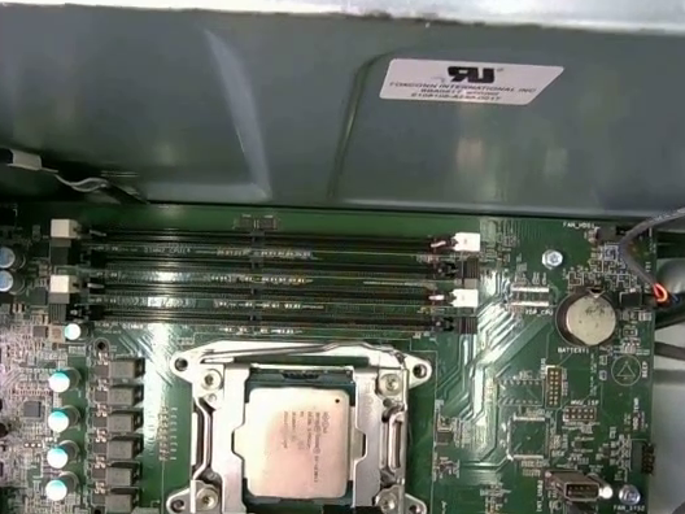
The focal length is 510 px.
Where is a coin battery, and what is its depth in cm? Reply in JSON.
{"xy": [583, 317], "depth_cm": 20.0}
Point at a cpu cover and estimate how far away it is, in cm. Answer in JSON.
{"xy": [301, 371], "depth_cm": 20.1}
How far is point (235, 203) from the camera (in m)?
0.204
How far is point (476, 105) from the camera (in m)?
0.104
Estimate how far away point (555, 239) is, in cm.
20.6
